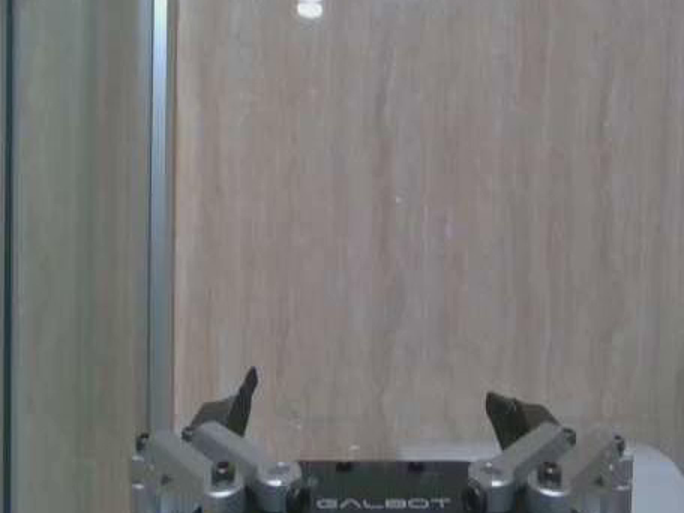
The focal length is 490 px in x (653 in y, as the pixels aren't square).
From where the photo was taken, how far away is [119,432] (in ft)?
2.541

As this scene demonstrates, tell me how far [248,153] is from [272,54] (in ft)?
0.457

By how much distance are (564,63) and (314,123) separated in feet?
1.557

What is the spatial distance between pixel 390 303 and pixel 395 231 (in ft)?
0.317

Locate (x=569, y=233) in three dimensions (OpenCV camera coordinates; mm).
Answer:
(419, -32, 890)

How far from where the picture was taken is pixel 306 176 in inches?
34.04

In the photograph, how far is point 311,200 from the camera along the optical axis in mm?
864

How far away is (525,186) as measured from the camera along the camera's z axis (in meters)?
0.887

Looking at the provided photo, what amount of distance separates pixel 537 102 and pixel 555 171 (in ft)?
0.333

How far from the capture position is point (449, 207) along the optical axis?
0.877 meters

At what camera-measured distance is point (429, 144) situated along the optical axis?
0.877m

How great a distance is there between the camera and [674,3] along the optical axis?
0.903m

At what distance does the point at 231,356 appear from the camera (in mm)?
850

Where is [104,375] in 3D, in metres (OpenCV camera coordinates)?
(-0.353, 0.133, 0.729)

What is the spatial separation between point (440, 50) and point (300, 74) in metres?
0.256

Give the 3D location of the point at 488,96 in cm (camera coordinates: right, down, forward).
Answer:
(26.7, -21.9, 88.6)

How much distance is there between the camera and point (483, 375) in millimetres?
873

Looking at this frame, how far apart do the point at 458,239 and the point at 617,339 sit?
0.338 meters
